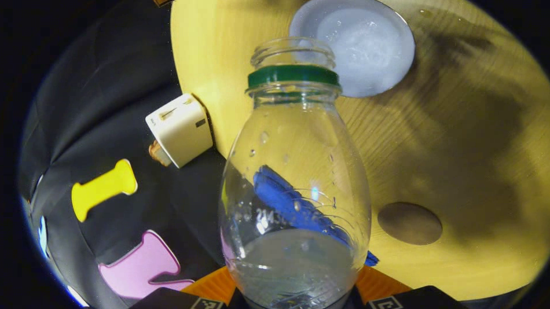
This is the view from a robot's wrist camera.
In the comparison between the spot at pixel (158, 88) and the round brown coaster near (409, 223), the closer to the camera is the round brown coaster near (409, 223).
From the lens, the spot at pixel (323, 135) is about 2.7 inches away.
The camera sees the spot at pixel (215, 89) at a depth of 14.5 inches.
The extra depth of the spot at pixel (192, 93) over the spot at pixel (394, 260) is 11.6 inches.
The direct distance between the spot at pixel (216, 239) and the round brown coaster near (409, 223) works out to 17.9 inches.
